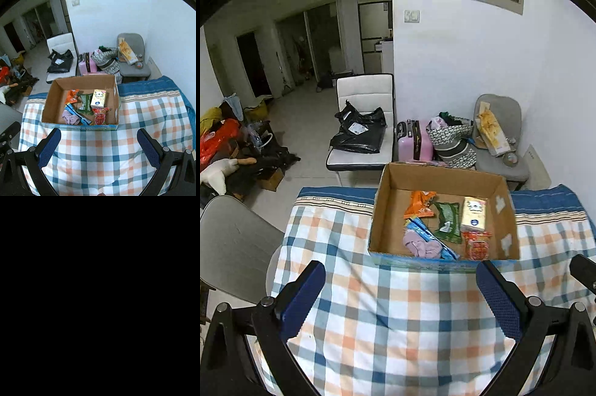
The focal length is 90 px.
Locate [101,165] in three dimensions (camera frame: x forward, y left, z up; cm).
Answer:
(32.8, -1.5, -29.5)

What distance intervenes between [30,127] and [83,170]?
0.396m

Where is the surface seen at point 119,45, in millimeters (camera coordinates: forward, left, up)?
(1031, -273, 677)

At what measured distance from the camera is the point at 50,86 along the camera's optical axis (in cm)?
164.8

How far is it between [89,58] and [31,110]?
904mm

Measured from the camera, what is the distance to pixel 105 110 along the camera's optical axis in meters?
0.430

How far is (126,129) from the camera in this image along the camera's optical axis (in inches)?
15.95

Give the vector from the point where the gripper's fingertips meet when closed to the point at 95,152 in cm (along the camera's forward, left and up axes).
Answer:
(23.6, 1.1, -19.6)

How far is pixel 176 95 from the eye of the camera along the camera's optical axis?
0.436 m

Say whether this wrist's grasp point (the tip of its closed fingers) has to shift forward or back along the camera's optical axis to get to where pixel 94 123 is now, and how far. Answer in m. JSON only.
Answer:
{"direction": "forward", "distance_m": 0.279}

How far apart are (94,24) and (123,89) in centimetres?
95.2

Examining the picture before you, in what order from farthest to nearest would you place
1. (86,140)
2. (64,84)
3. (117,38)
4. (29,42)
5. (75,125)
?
(29,42), (117,38), (64,84), (86,140), (75,125)

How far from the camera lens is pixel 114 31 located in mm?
956

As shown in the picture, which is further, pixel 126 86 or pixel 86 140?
pixel 126 86

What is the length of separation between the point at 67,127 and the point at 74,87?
0.807ft

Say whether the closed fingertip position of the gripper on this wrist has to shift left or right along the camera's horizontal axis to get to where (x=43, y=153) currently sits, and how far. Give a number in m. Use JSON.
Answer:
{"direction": "left", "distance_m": 0.050}

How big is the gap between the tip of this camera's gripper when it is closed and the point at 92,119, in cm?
32.7

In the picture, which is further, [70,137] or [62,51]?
[62,51]

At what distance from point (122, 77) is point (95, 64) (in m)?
0.379

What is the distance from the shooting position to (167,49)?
0.603 meters

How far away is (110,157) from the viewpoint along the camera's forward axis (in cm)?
34.5

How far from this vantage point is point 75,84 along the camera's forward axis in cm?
51.4

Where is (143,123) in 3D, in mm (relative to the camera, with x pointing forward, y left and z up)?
(404, -220, -125)

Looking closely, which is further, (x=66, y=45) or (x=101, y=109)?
(x=66, y=45)

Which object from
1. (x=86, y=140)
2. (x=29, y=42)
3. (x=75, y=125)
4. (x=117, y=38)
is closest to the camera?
(x=75, y=125)

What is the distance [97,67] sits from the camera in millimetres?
1162

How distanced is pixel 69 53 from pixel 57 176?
1.329 meters
